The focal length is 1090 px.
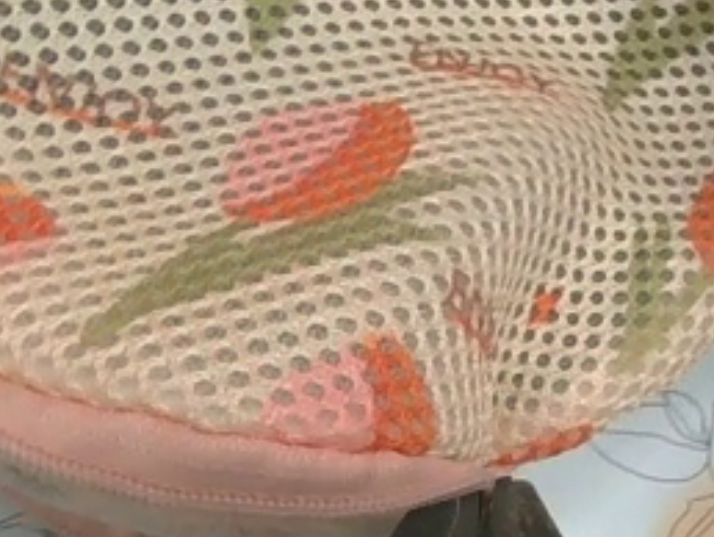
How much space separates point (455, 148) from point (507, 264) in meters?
0.019

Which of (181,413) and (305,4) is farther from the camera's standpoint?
(305,4)

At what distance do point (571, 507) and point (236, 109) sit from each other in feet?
0.289

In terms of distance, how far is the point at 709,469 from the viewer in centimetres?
19.2

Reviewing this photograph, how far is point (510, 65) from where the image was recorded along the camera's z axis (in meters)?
0.166

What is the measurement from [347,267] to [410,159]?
0.022m

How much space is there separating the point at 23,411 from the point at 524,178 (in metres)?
0.070

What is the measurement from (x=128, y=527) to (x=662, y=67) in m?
0.103

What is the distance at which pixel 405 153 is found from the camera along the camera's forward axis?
0.493 ft

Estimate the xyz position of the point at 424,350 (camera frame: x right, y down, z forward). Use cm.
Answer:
(0.8, 1.0, 13.0)

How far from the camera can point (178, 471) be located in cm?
12.7

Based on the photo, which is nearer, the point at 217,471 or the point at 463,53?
the point at 217,471

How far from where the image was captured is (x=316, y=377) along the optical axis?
12.5cm

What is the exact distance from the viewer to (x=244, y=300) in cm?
13.4

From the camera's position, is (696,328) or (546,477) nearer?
(696,328)

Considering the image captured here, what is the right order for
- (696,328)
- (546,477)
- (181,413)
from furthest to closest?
1. (546,477)
2. (696,328)
3. (181,413)

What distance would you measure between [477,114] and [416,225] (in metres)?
0.025

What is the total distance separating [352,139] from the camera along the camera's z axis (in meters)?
0.155

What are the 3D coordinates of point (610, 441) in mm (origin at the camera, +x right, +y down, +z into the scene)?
(45, 31, 189)

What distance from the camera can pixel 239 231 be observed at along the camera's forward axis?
145mm

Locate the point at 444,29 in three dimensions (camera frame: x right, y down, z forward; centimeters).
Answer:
(1.4, -3.6, 16.8)

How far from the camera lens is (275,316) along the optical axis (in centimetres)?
13.1

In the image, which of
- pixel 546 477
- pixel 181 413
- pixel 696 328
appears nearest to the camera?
pixel 181 413
